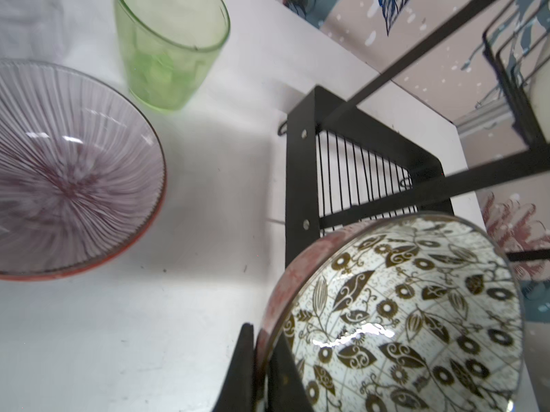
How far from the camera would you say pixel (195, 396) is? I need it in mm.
184 millimetres
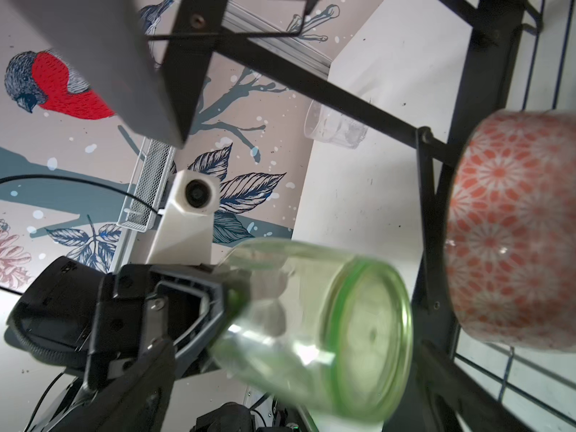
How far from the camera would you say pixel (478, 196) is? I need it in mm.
96 millimetres
